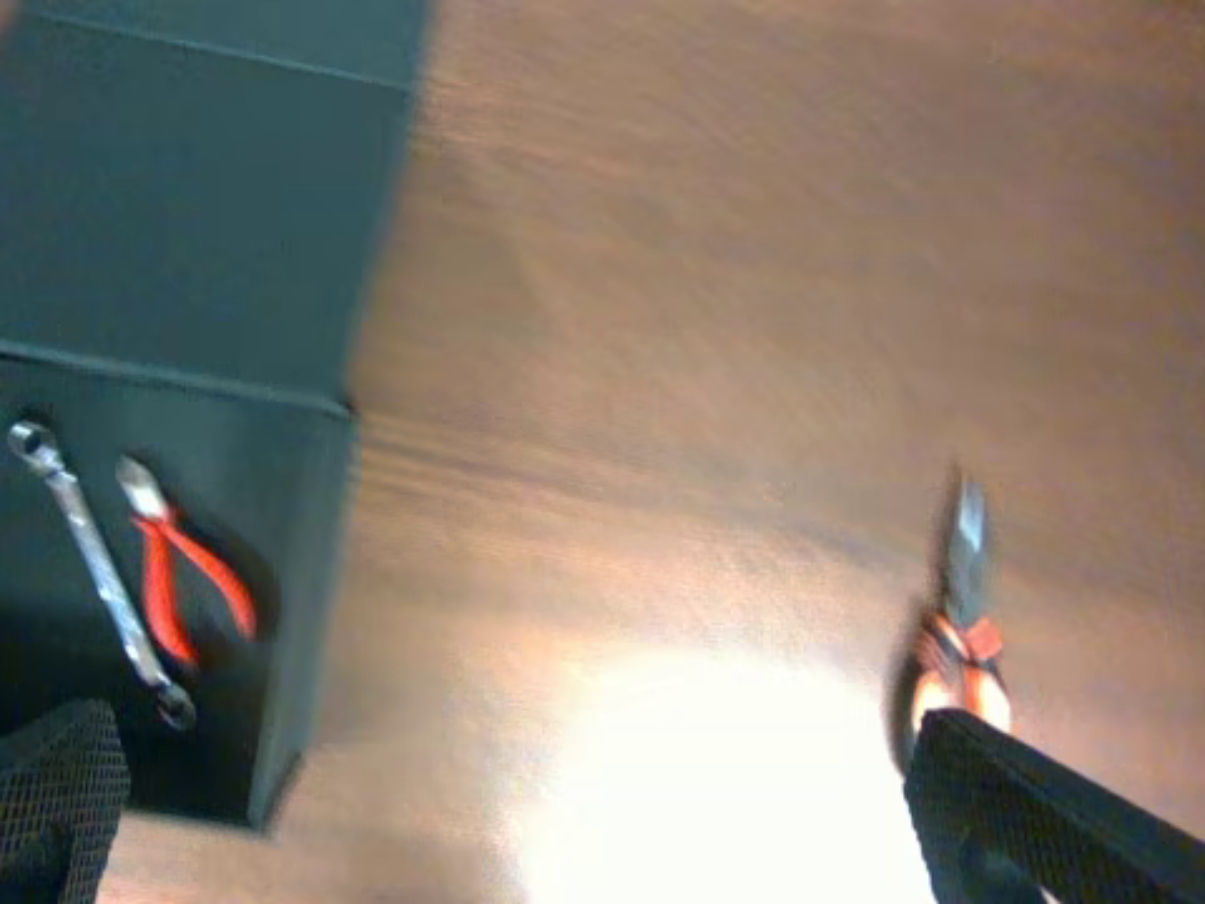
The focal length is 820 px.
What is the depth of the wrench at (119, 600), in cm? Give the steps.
Physical size: about 17.4 cm
Opposite edges: (20, 420), (191, 728)
Apparent size = sqrt((191 - 20)^2 + (728 - 420)^2) = 352 px
Distance = focal length * physical size / apparent size = 820 * 17.4 / 352 = 40.5 cm
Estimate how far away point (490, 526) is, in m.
0.421
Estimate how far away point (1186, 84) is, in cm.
44.1
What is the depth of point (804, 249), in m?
0.430
